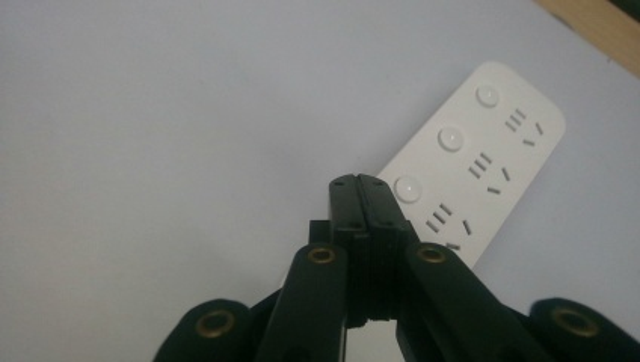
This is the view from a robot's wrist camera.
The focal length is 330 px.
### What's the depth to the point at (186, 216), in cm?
Around 18.0 centimeters.

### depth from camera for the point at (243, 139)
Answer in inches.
I'd estimate 7.9 inches.

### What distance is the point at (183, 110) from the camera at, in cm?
I'd estimate 20.0 centimeters.

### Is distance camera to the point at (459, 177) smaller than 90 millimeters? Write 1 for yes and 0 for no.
0

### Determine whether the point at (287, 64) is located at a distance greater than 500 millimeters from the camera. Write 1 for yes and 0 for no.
0

